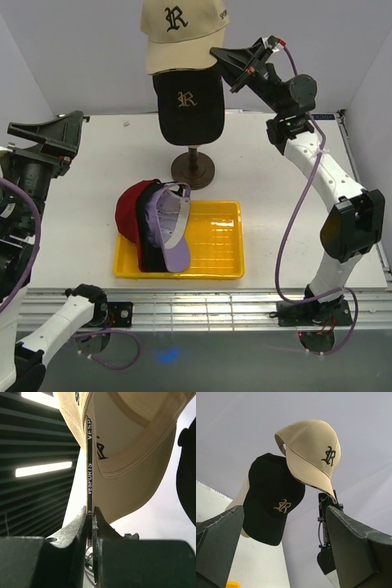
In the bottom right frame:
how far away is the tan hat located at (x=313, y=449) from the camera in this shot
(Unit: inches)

Roughly 15.1 inches from the viewpoint.

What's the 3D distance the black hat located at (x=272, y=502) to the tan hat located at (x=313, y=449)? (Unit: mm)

~169 millimetres

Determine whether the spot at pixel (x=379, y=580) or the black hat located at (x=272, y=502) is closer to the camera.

The spot at pixel (x=379, y=580) is nearer.

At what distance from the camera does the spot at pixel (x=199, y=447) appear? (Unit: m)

0.667 metres from the camera.

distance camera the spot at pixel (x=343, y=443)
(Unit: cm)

Approximately 81.0 centimetres.

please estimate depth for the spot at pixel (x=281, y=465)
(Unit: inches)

It's 16.9 inches away.

